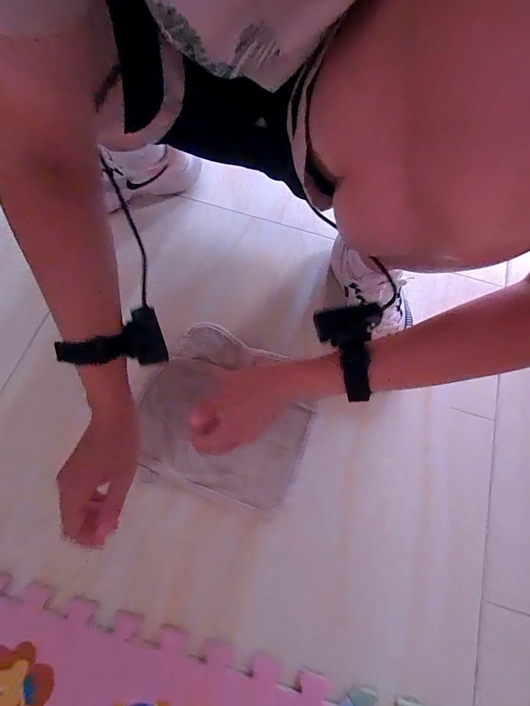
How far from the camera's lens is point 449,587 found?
1.502ft

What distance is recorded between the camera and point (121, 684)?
40.9cm

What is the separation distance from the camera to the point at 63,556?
46.2cm

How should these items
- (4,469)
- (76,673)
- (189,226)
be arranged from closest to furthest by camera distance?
(76,673)
(4,469)
(189,226)

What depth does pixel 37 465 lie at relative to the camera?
500 mm

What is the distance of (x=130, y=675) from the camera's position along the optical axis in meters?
0.413

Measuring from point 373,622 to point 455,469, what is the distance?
0.253m

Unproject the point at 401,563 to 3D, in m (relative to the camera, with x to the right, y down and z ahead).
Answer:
(0.198, 0.305, 0.464)

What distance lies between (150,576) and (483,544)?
1.611 feet

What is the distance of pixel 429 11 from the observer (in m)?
0.126

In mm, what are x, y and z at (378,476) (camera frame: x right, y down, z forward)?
(180, 195, 508)

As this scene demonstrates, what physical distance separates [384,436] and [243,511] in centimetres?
25.3

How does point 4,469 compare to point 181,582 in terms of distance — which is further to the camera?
point 4,469

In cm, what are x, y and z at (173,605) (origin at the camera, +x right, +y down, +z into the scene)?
(-12.6, 34.7, 44.0)

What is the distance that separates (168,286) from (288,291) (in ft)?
0.743

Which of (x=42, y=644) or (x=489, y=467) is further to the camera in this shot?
(x=489, y=467)

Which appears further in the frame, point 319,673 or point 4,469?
point 4,469

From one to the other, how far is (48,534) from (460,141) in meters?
0.628

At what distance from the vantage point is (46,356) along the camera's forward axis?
0.551 metres

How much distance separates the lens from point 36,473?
494 millimetres

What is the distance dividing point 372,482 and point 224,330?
352mm

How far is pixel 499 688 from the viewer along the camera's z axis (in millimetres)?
427

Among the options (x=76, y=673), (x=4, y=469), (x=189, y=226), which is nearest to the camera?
(x=76, y=673)
